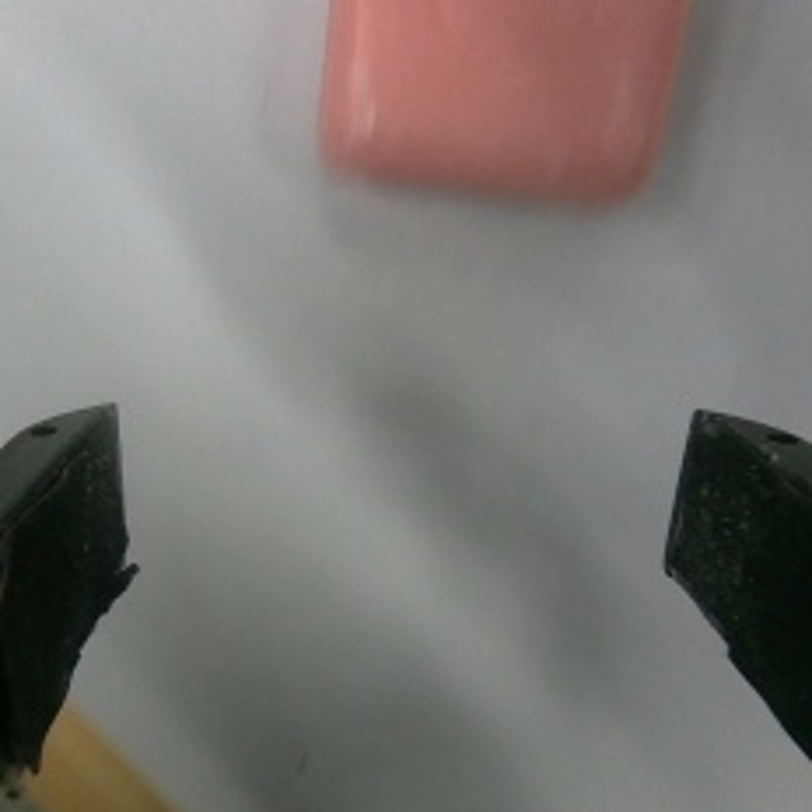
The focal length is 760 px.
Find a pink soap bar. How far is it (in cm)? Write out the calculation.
Location: (488, 96)
Edge pixels: (323, 99), (666, 99)
Size in the image = 666 - 323 = 343 px
Actual size ≈ 5.1 cm
Depth = focal length * actual size / size in the image = 760 * 5.1 / 343 = 11.3 cm
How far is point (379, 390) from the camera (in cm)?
15.6
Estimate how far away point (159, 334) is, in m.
0.157
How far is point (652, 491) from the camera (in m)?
0.158
